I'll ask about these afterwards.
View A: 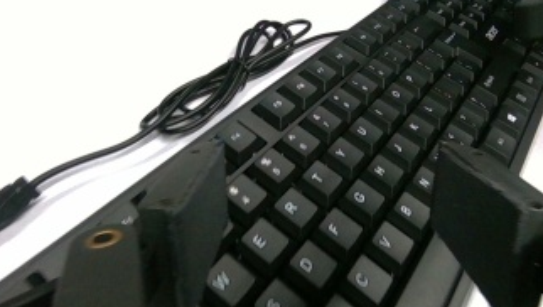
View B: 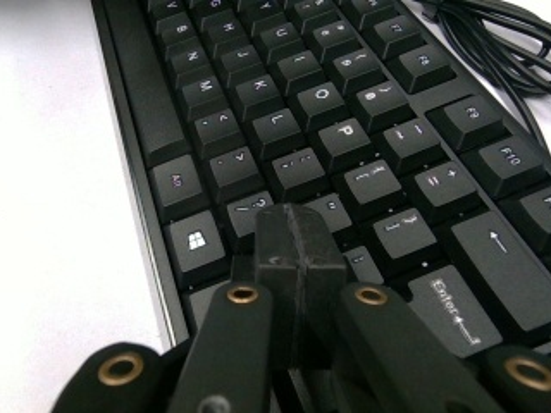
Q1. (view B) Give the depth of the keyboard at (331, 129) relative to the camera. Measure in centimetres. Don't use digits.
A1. Thirteen centimetres.

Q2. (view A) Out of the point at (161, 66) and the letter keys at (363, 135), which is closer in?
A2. The letter keys at (363, 135).

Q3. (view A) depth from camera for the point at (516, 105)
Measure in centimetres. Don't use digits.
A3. Twenty-one centimetres.

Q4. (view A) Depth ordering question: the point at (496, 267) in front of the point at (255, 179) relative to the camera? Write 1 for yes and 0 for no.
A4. 1

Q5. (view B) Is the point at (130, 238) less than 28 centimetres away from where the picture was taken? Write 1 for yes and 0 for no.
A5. 1

